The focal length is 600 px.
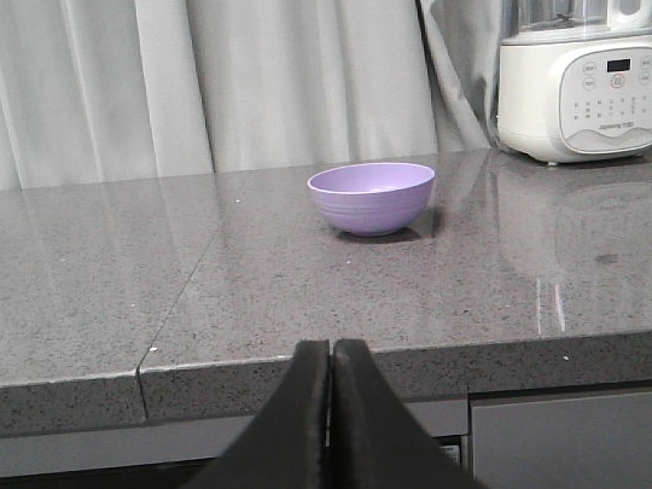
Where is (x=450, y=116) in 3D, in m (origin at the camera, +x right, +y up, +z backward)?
(0.211, 0.217, -1.017)

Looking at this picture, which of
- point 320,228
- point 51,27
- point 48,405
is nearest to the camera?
point 48,405

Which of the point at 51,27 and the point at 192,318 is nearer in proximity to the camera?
the point at 192,318

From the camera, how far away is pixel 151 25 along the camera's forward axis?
95.0 centimetres

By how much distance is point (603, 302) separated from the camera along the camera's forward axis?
448mm

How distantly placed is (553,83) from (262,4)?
18.28 inches

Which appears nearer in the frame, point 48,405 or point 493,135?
point 48,405

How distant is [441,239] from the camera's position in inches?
23.92

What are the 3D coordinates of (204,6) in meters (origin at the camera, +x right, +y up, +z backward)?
(-0.193, 0.381, -0.969)

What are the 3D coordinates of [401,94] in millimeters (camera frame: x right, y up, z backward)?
(125, 248, -995)

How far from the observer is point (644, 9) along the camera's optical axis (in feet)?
2.585

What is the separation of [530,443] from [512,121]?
55.6cm

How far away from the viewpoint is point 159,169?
1.032 metres

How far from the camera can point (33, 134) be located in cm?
101.3

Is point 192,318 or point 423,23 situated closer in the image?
point 192,318

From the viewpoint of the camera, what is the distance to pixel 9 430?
1.408 ft

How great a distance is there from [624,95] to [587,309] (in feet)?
1.523

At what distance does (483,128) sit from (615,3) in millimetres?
278

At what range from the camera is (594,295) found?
462 millimetres

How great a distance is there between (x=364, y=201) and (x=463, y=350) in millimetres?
212

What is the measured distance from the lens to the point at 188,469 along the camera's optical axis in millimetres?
464

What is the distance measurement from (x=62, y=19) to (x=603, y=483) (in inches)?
38.15

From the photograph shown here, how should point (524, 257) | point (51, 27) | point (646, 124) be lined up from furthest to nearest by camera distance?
1. point (51, 27)
2. point (646, 124)
3. point (524, 257)
